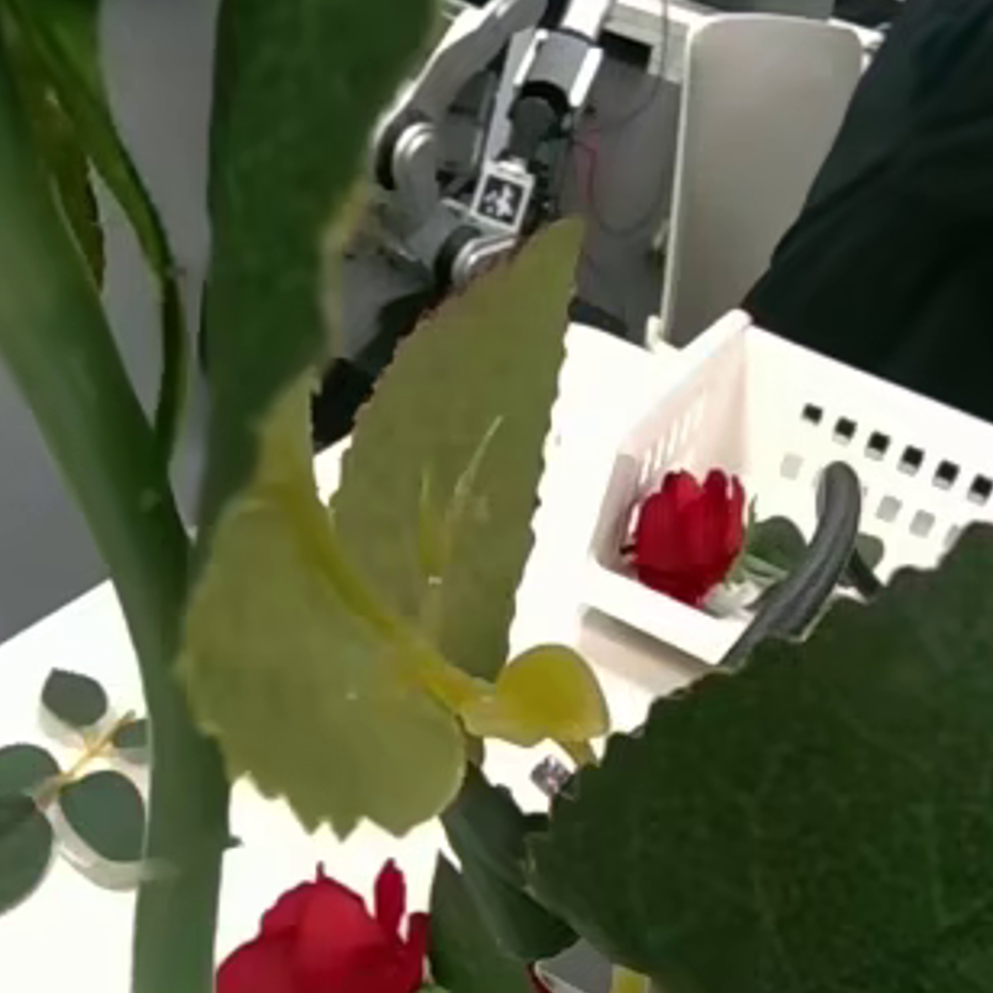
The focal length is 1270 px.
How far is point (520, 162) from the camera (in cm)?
203.6
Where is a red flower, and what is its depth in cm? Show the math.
Pixel: (681, 533)
Endpoints: (635, 503), (739, 555)
Size in pixels = sqrt((739 - 635)^2 + (555 - 503)^2) = 116 px
Actual size ≈ 7.0 cm
Depth = focal length * actual size / size in pixels = 1270 * 7.0 / 116 = 76.6 cm
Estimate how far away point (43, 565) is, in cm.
188.5
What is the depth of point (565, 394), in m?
1.002
